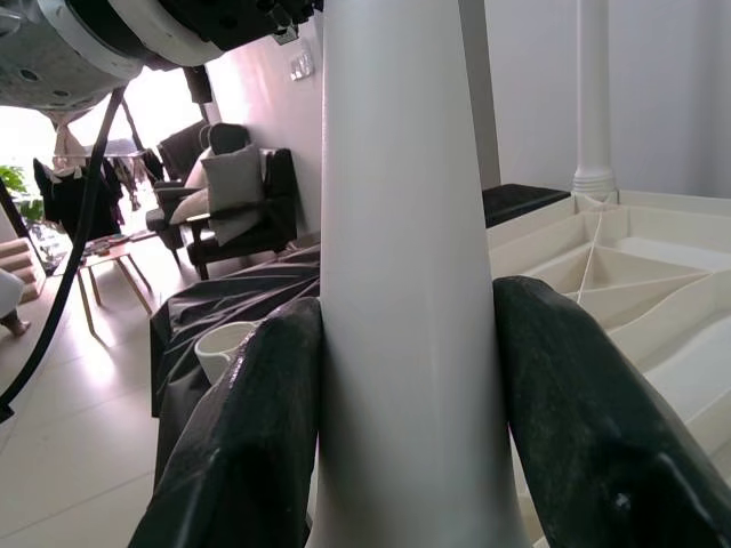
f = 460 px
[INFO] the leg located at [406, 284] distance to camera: 8.1 centimeters
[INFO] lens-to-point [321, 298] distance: 9.2 centimeters
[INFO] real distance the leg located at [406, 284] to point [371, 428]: 2.5 centimeters
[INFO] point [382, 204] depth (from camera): 8.5 centimeters
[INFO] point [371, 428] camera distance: 7.6 centimeters
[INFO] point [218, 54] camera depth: 18.6 centimeters
